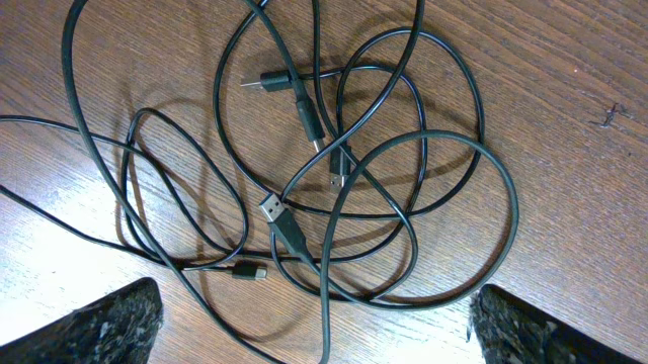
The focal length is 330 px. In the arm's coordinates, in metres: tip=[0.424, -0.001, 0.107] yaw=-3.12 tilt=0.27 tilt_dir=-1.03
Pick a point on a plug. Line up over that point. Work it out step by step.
Plug: pixel (338, 162)
Going straight down, the gripper lands at: (348, 196)
Offset right in the image ≈ -0.007 m
Offset up in the image ≈ 0.023 m
Image right, in the arm's axes = (cos(yaw), sin(yaw)) = (cos(-3.12), sin(-3.12)) = (-1.000, -0.022)
Image up, in the arm's axes = (-sin(yaw), cos(yaw)) = (0.022, -1.000)
Move = offset right * image right + offset up * image up = -0.007 * (-1.000, -0.022) + 0.023 * (0.022, -1.000) = (0.008, -0.023) m
Goal = tip + move = (0.424, -0.001) + (0.008, -0.023) = (0.432, -0.024) m
Length of the move = sqrt(0.008^2 + (-0.023)^2) = 0.024 m
Lined up already (within 0.02 m)? 0.024 >= 0.02, so no
